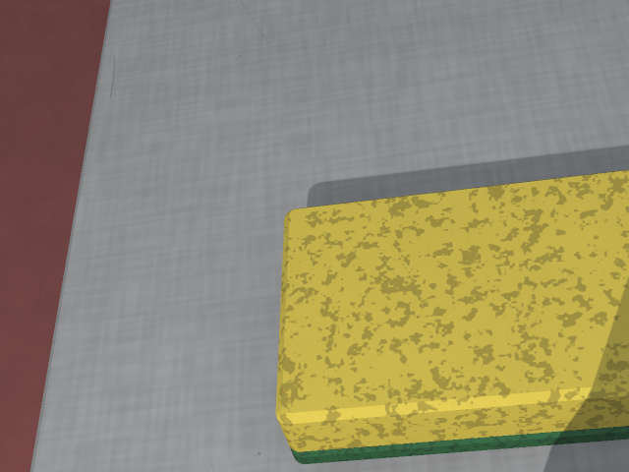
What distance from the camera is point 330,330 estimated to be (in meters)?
0.275

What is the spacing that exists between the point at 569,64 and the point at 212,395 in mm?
168

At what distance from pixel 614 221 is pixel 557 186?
0.020 metres

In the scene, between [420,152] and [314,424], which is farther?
[420,152]

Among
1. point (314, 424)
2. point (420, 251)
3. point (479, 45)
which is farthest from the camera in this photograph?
point (479, 45)

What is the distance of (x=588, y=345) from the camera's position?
0.257m

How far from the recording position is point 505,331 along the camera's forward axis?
26.5 centimetres

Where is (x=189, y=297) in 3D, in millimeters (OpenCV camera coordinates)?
(-39, 19, 324)

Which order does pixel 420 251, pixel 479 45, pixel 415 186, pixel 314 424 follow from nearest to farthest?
pixel 314 424 → pixel 420 251 → pixel 415 186 → pixel 479 45

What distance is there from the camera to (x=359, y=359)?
0.268 meters

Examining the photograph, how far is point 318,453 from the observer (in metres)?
0.275

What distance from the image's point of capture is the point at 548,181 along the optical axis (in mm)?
293

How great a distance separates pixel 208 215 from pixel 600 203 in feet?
0.422

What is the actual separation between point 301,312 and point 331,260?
1.9 cm

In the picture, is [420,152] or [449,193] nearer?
[449,193]

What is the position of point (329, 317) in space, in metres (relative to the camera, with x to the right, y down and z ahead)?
(0.004, 0.022, 0.278)

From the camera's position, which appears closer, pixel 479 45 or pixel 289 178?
pixel 289 178

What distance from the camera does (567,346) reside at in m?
0.258

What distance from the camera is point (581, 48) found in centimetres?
36.1

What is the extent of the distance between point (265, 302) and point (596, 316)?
0.335 feet

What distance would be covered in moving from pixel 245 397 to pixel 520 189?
0.098 meters

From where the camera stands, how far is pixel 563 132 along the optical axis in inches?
13.31

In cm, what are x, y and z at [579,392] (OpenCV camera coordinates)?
(6.4, 3.8, 25.1)
